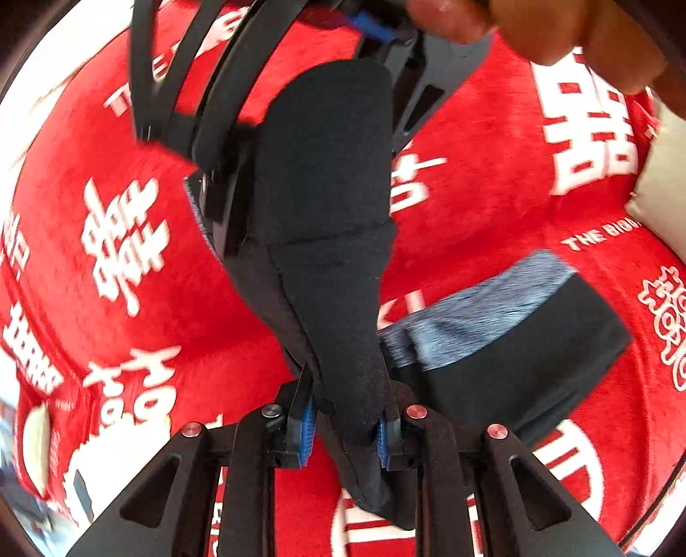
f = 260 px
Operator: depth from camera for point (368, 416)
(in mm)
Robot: 82 millimetres
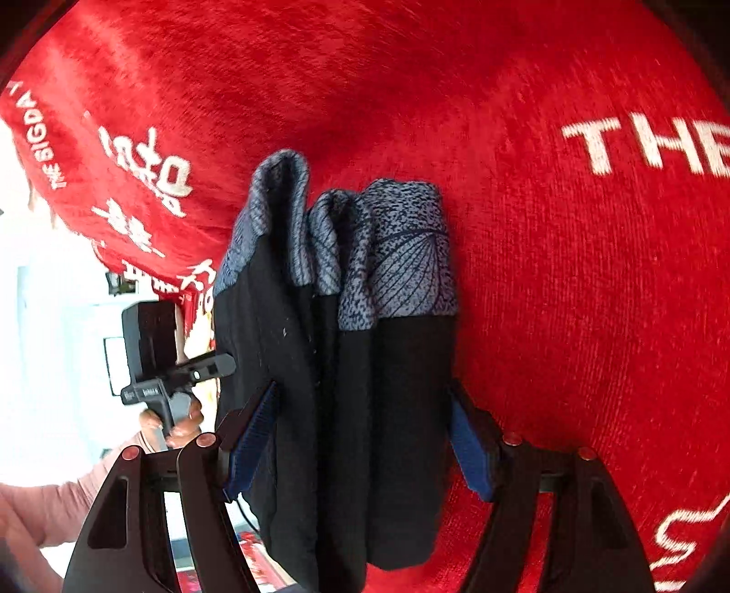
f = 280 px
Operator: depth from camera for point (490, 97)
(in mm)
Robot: 96 millimetres
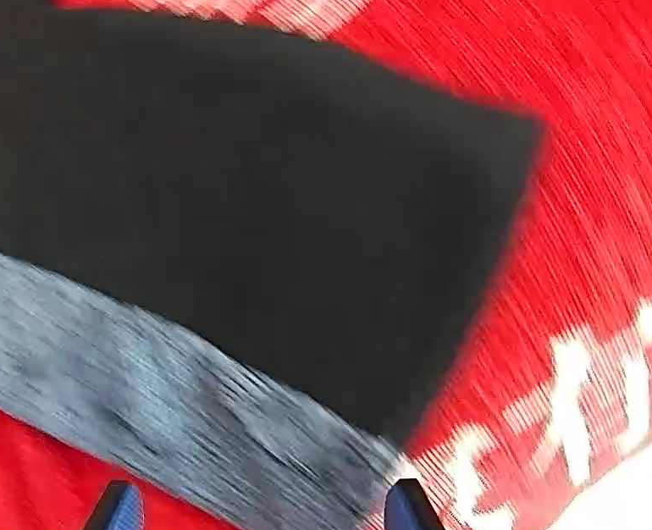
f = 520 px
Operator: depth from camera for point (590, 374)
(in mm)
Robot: 145 millimetres
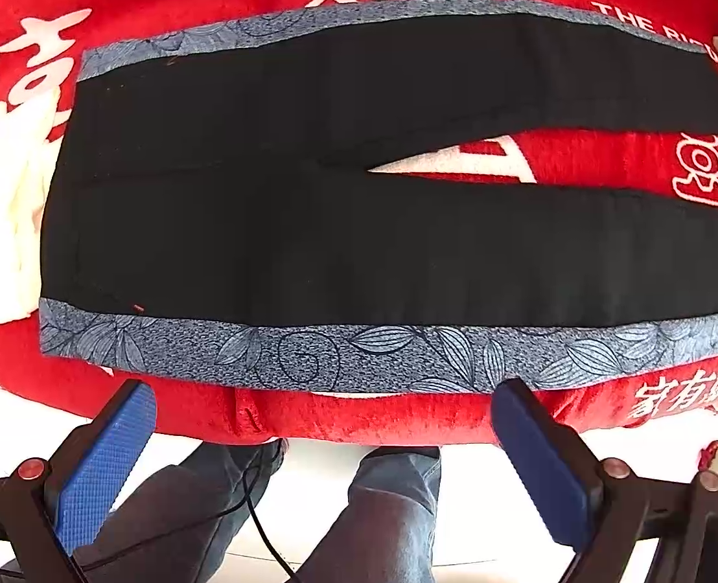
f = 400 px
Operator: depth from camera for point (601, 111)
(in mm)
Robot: 300 millimetres
